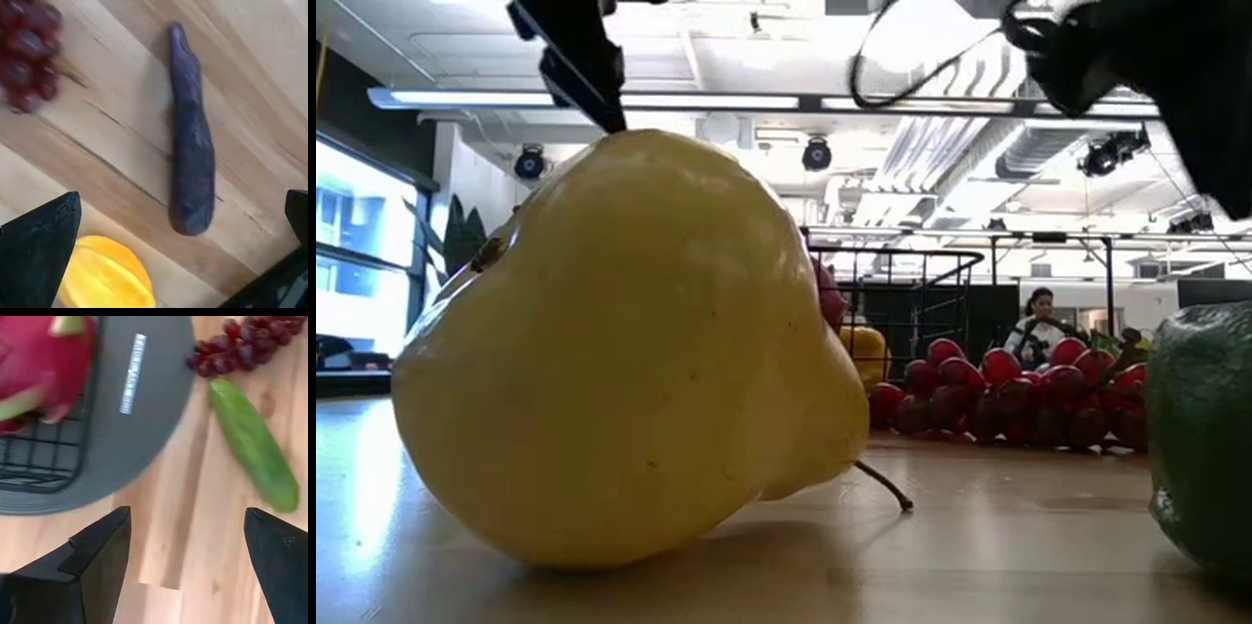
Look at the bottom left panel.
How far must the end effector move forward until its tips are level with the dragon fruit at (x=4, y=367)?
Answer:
8.9 centimeters.
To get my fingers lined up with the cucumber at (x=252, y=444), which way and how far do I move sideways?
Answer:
Right: 7.4 centimeters.
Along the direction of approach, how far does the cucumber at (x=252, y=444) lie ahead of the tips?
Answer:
17.7 centimeters.
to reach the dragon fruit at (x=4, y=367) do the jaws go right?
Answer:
No.
